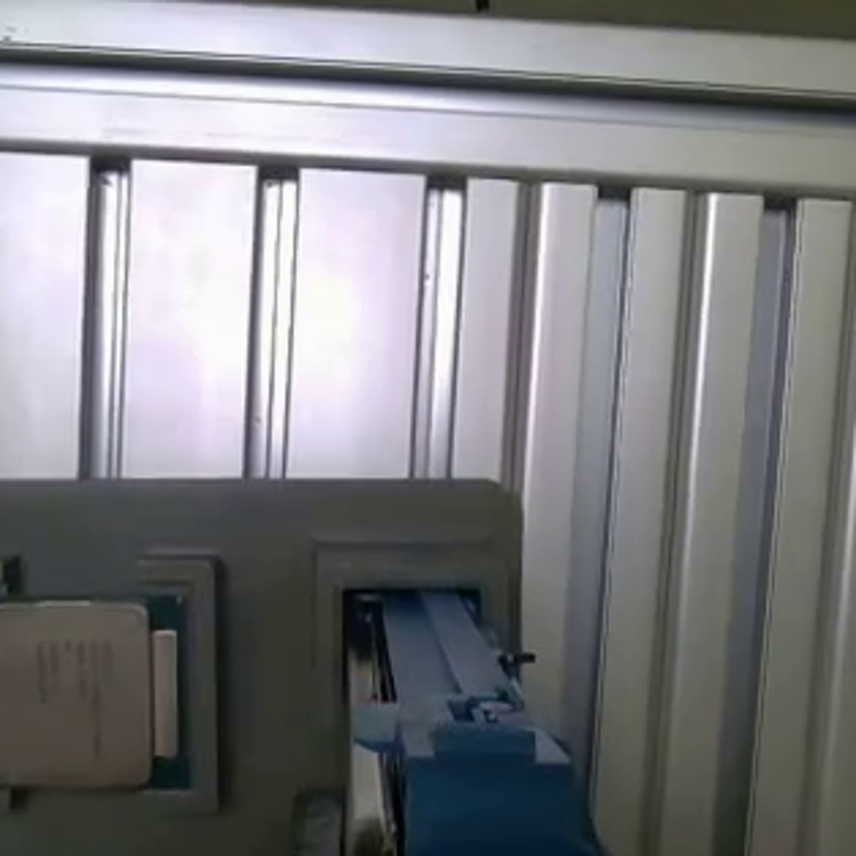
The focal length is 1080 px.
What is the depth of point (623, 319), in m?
0.253
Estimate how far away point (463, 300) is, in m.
0.251
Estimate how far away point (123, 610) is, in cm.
23.4
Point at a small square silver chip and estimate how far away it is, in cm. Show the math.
Position in the image: (63, 661)
Edges: (67, 601), (67, 786)
Span in pixels = 786 - 601 = 185 px
Actual span ~ 4.2 cm
Distance from the camera = focal length * actual span / span in pixels = 1080 * 4.2 / 185 = 24.5 cm
